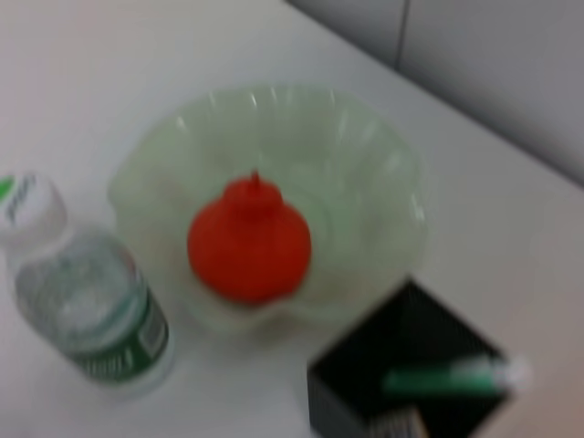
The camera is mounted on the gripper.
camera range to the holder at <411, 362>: 249 mm
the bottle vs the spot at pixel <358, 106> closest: The bottle
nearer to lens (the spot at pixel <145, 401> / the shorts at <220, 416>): Not found
